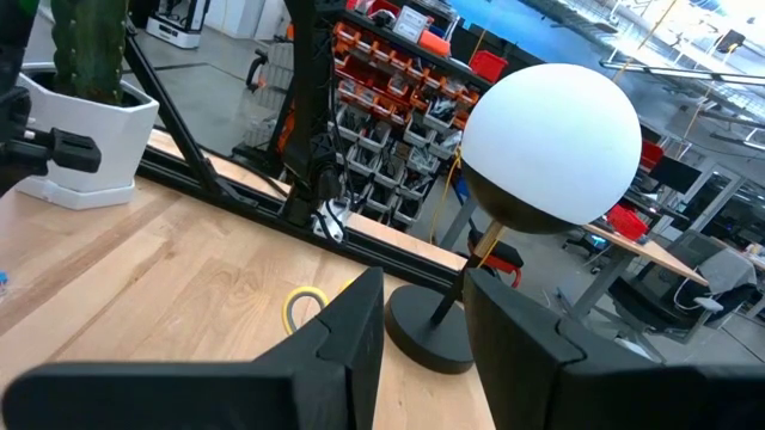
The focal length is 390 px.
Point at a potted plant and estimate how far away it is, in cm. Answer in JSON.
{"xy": [86, 103], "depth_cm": 41.9}
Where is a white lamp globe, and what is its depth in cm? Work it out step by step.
Location: (551, 139)
Endpoints: (463, 148), (641, 148)
Size in pixels = 641 - 463 = 178 px
Physical size ≈ 18.5 cm
Depth = focal length · physical size / size in pixels = 390 · 18.5 / 178 = 40.5 cm
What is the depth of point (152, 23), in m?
4.321
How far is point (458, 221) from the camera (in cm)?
267.6
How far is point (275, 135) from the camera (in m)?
2.580
